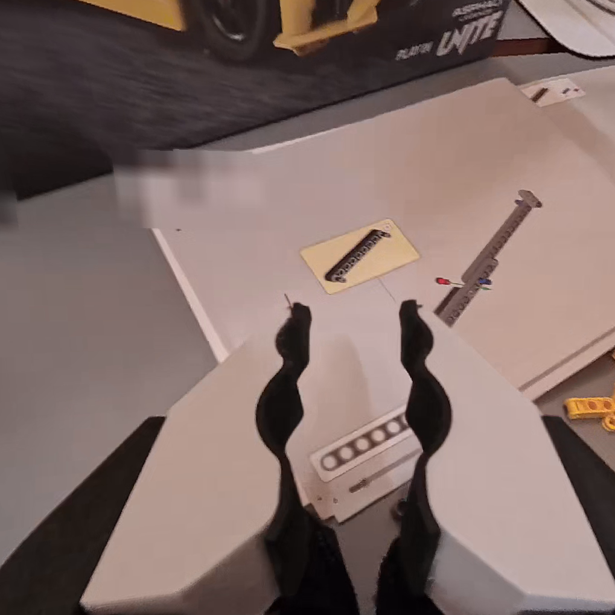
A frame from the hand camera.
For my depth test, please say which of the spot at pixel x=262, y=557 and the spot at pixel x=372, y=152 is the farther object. spot at pixel x=372, y=152
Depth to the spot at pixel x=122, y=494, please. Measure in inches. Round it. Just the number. 3
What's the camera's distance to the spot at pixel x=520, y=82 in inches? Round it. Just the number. 14
